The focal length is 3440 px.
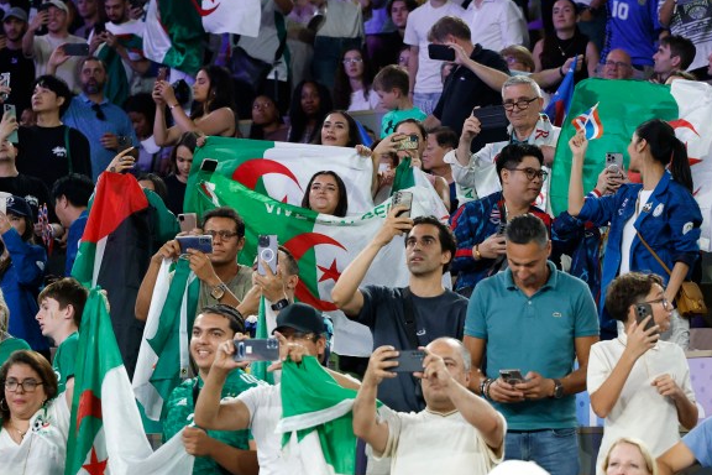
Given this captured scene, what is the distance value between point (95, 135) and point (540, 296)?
35.1ft

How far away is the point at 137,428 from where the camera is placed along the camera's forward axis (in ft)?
54.6

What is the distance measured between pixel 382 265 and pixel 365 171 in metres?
1.07

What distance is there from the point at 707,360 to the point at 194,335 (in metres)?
2.95

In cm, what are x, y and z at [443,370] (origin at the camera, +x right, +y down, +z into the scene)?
(34, 52, 1336)

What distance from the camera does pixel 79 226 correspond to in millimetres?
21028

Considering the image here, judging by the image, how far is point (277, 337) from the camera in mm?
14749

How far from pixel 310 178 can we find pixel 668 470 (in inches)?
259

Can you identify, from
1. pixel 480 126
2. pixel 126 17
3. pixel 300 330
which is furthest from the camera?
pixel 126 17

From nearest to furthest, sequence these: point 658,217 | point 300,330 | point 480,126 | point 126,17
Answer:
point 300,330 → point 658,217 → point 480,126 → point 126,17

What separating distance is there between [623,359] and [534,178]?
353 centimetres

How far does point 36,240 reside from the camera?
72.4 feet

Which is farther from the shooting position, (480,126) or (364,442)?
(480,126)

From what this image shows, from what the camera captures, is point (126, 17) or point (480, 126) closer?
point (480, 126)

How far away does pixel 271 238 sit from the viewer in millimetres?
16606

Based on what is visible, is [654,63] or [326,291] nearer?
[326,291]

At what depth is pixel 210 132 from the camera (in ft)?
80.7

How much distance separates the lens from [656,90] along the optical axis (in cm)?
2089

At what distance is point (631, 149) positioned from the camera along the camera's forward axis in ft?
58.5

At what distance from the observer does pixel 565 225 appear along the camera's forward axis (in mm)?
18468

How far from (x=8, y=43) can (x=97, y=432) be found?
13002 millimetres

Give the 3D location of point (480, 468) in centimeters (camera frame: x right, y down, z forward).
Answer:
(50, 94, 1400)

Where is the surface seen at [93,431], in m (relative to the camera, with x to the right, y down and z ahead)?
(-1.28, 0.94, 16.72)
